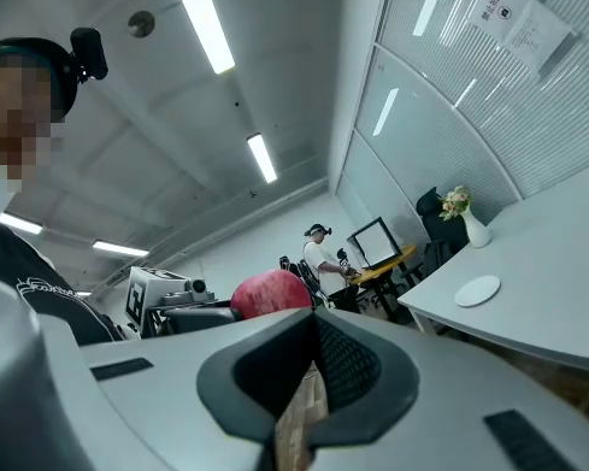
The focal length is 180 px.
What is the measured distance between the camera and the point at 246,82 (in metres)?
2.119

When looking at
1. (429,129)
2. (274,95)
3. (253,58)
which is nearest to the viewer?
(429,129)

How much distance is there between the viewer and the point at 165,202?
374.3 centimetres

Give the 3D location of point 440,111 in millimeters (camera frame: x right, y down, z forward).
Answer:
(1038, -895, 890)

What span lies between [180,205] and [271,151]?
252.2 cm

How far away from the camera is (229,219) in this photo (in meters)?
4.608

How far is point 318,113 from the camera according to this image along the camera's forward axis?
2748mm

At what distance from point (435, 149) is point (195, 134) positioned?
336.2 cm

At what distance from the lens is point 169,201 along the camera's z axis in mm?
3768

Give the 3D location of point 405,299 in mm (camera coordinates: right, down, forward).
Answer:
(519, 317, 756)

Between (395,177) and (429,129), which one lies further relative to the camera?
(395,177)

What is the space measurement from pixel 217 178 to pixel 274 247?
2005 millimetres

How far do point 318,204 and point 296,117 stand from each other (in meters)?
2.030

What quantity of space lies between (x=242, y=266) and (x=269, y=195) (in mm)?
1837

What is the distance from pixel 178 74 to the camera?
1.661m

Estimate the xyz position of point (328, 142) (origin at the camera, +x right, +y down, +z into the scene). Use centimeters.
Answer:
(59.1, -169.9, 303.5)

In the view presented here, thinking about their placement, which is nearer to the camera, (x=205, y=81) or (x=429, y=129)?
(x=429, y=129)

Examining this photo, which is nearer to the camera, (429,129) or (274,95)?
(429,129)

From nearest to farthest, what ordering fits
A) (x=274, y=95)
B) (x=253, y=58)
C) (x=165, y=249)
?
1. (x=253, y=58)
2. (x=274, y=95)
3. (x=165, y=249)

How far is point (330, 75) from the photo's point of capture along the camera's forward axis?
180.5 cm

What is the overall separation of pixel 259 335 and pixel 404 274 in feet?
5.895

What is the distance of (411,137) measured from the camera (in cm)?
131.3

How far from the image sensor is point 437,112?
91.8cm
